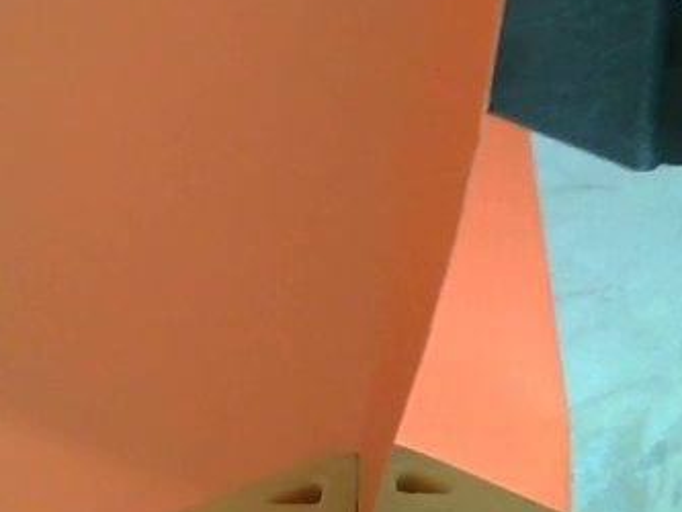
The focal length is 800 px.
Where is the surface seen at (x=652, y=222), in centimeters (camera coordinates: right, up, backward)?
(13.9, 1.5, -35.4)

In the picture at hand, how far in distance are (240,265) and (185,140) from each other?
3.2 cm

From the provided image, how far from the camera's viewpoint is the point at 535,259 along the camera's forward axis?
0.306m

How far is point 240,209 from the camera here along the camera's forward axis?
0.610ft

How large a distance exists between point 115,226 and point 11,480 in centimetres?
6.4

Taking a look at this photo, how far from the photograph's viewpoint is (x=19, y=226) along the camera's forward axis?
0.186 metres

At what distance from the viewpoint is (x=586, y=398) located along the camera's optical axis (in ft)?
1.115

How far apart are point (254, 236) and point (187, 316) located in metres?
0.025

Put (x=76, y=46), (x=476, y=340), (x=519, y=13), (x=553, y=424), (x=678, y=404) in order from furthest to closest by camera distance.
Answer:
(x=678, y=404) → (x=553, y=424) → (x=476, y=340) → (x=76, y=46) → (x=519, y=13)

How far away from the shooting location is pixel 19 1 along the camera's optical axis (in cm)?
17.8

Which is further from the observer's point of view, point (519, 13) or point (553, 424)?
point (553, 424)

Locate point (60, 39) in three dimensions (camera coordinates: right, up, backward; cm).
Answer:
(-6.5, 5.0, -18.1)

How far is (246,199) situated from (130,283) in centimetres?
3.4

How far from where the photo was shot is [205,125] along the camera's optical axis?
18.5cm

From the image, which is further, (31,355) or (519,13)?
(31,355)

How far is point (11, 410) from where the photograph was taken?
190 mm

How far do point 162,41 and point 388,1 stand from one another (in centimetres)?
5.3

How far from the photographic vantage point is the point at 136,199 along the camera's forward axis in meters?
0.188

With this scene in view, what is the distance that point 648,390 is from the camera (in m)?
0.362

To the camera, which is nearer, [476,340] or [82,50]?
[82,50]

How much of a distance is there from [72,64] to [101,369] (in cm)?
7.2

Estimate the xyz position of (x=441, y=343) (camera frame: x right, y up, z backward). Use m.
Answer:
(0.035, -0.030, -0.283)

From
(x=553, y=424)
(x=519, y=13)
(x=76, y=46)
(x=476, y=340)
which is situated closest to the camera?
(x=519, y=13)
